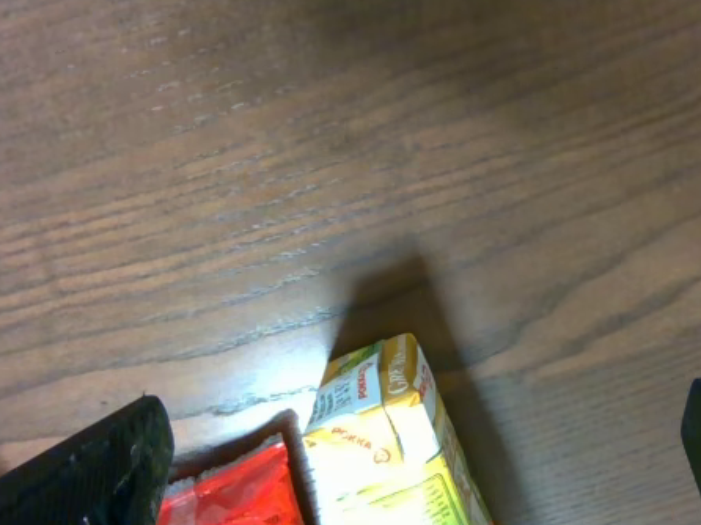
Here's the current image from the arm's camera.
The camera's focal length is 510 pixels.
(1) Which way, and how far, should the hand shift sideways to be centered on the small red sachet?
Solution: Left 66mm.
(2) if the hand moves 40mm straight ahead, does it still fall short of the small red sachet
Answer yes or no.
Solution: Yes.
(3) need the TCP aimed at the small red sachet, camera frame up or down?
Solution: Down.
